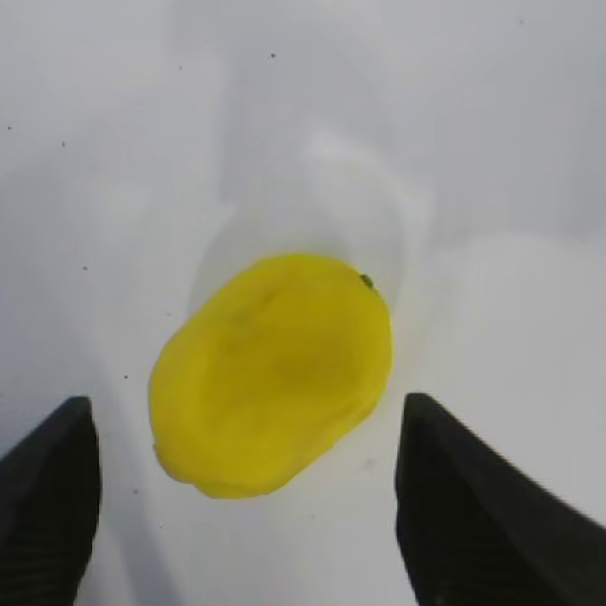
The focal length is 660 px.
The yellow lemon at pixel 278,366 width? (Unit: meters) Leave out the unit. 0.048
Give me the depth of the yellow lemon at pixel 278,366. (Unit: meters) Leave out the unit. 0.150
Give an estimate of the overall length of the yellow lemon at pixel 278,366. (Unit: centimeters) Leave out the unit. 6.8
